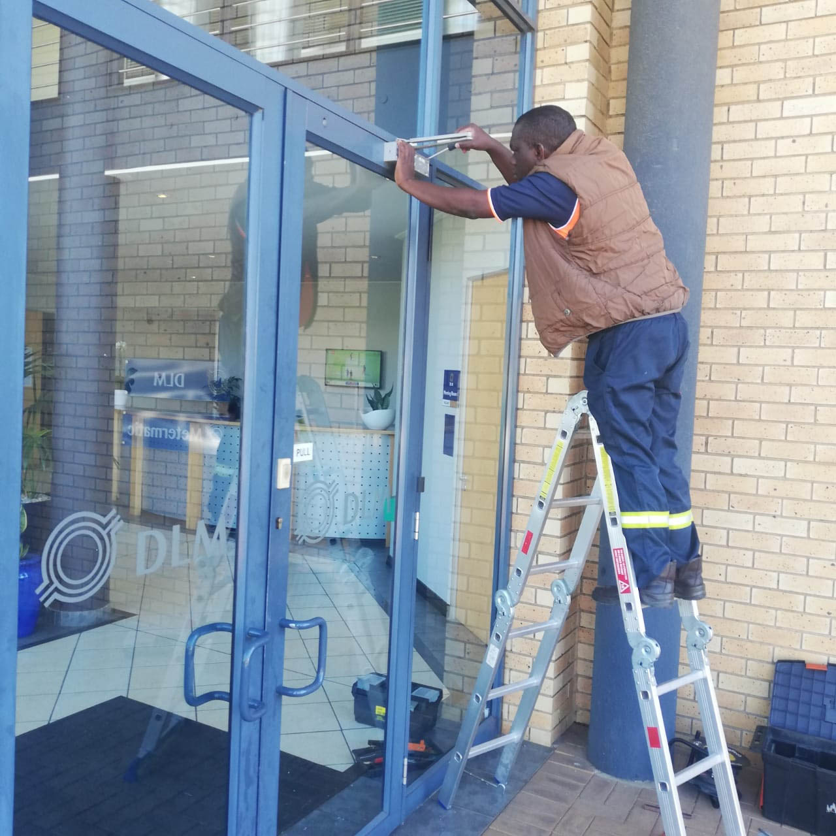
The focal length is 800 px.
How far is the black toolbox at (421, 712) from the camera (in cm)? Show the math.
Edges: (351, 692), (439, 714)
Physical size: about 32.6 cm
Size in pixels = sqrt((439 - 351)^2 + (714 - 692)^2) = 91 px
Depth = focal length * physical size / size in pixels = 800 * 32.6 / 91 = 286.6 cm
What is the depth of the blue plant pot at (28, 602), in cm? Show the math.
Edges: (30, 555), (29, 636)
Physical size: about 16.0 cm
Size in pixels = sqrt((30 - 29)^2 + (636 - 555)^2) = 81 px
Depth = focal length * physical size / size in pixels = 800 * 16.0 / 81 = 158.0 cm
